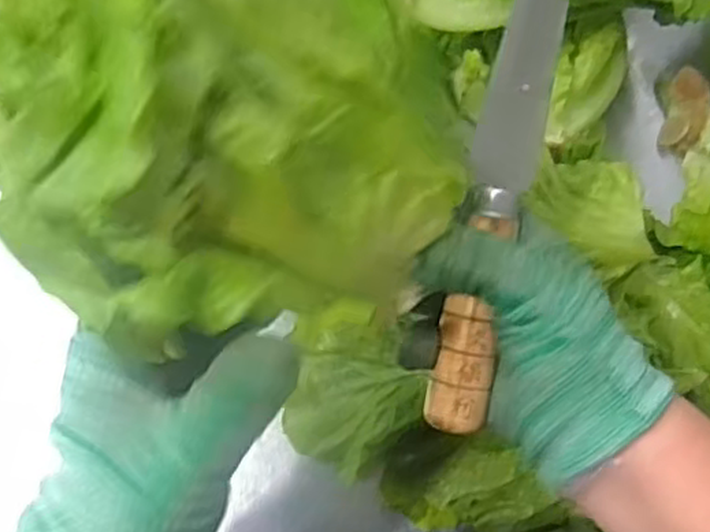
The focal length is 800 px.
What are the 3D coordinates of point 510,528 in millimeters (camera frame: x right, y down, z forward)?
(82, 139, 402)

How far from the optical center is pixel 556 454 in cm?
29.3

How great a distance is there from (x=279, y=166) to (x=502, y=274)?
0.286ft

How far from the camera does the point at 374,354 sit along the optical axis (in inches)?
17.42

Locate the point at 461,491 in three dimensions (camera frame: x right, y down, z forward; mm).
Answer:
(59, 123, 422)

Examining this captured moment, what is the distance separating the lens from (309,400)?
1.500ft

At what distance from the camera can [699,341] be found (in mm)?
416

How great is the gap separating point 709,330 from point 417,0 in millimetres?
230

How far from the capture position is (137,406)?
25.1 cm

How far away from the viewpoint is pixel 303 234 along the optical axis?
24.8 cm

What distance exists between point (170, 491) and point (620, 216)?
0.25m

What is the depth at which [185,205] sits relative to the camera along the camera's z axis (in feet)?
0.74

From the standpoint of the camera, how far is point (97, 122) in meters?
0.22

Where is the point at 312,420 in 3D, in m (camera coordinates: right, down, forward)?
(-0.021, 0.087, 0.449)

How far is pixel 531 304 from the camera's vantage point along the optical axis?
0.28 metres
